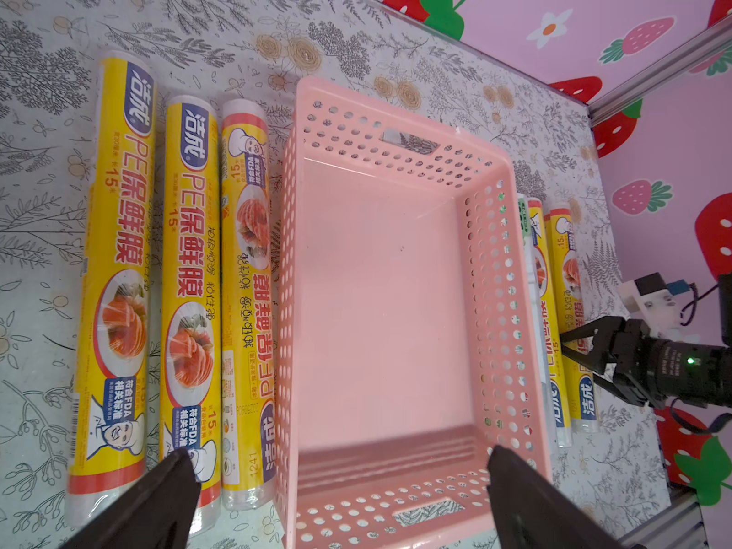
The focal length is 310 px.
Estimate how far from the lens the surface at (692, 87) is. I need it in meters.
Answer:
0.601 meters
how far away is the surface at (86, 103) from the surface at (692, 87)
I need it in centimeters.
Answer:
90.6 centimeters
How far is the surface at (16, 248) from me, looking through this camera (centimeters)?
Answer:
20.0 centimeters
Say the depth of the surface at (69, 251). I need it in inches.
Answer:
8.4 inches
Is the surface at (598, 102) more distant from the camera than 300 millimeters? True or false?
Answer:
true
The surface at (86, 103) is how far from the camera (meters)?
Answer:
0.238 meters
